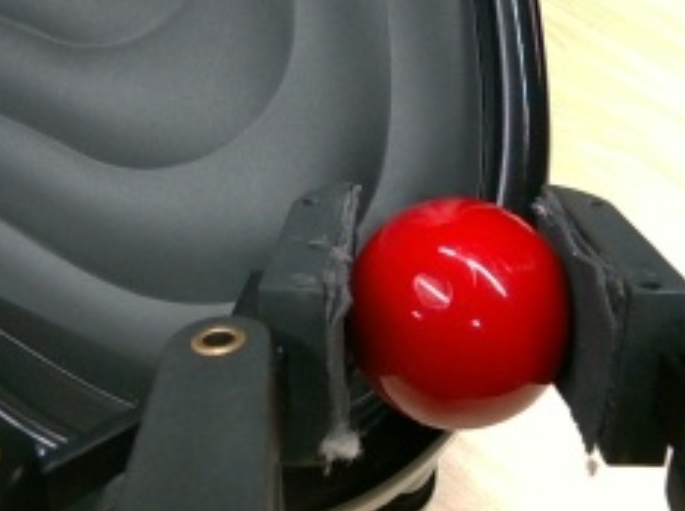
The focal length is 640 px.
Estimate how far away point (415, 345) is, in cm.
8.3
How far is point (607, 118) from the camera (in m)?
0.297
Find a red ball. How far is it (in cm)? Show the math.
Pixel: (460, 312)
Opposite edges: (460, 198), (460, 430)
Span in pixels = 430 - 198 = 232 px
Actual span ≈ 3.2 cm
Depth = focal length * actual span / span in pixels = 640 * 3.2 / 232 = 8.8 cm
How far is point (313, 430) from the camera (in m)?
0.078
